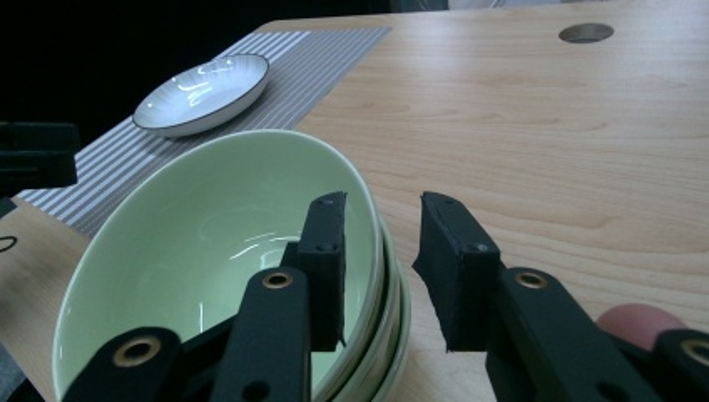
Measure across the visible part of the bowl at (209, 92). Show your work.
Physical span ≈ 17.4 cm
Opposite edges: (136, 124), (268, 71)
Apparent span = √((268 − 136)² + (124 − 71)²) = 142 px
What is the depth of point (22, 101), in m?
0.744
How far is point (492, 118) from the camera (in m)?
0.322
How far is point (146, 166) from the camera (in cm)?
41.5
